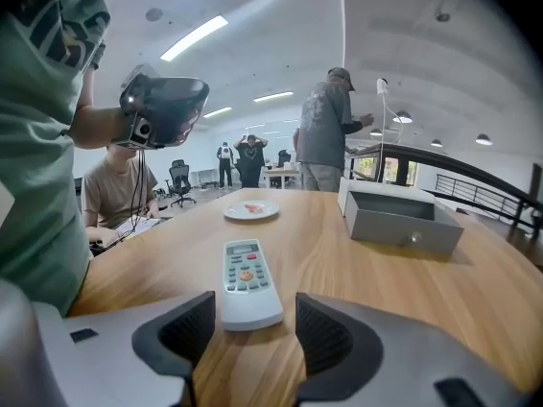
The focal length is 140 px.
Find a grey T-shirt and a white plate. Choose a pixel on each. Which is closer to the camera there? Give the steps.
Grey T-shirt: pixel (326, 108), depth: about 80.0 cm
White plate: pixel (247, 209), depth: about 38.9 cm
Comparison: 38.9 < 80.0
Closer: white plate
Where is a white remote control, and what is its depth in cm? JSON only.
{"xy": [256, 310], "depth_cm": 12.3}
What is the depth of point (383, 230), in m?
0.205
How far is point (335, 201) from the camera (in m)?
0.456
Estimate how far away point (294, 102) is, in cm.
406.0
